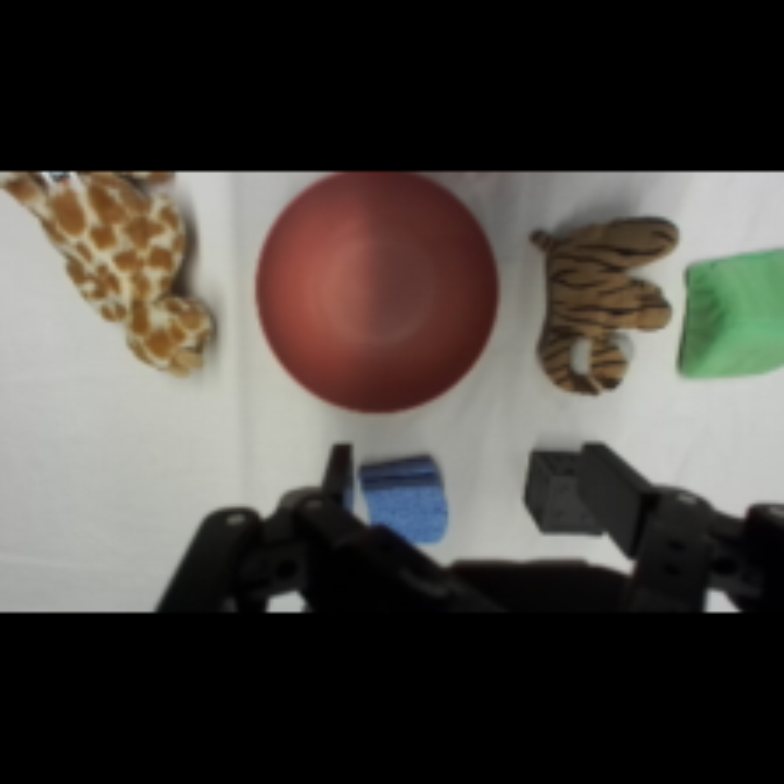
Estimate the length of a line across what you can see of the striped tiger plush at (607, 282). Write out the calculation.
Real span ≈ 12.2 cm
Edges: (604, 224), (614, 385)
Span in pixels = √((614 - 604)² + (385 - 224)²) = 161 px
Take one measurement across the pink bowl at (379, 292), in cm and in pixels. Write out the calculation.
Real span ≈ 17.6 cm
Edges: (260, 292), (495, 292)
Span in pixels = 495 - 260 = 235 px
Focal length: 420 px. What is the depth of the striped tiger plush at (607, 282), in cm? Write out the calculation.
Depth = focal length · real span / span in pixels = 420 · 12.2 / 161 = 31.8 cm
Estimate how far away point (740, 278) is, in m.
0.330
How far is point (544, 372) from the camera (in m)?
0.385
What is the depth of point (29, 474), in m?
0.428
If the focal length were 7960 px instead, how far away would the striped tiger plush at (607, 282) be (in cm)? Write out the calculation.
Depth = focal length · real span / span in pixels = 7960 · 12.2 / 161 = 603.2 cm
